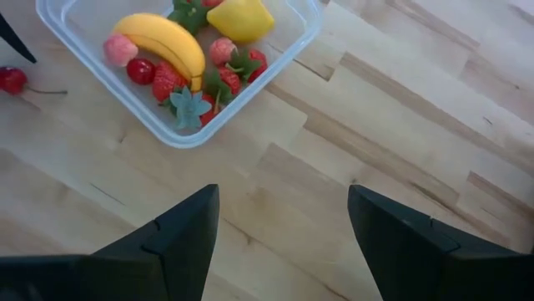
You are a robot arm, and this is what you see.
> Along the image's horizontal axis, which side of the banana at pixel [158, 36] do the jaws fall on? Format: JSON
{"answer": "right"}
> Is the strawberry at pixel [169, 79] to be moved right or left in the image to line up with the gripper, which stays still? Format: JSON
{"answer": "right"}
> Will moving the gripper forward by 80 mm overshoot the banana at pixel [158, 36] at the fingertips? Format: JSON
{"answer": false}
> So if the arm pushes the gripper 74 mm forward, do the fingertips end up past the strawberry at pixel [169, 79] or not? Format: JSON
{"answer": false}
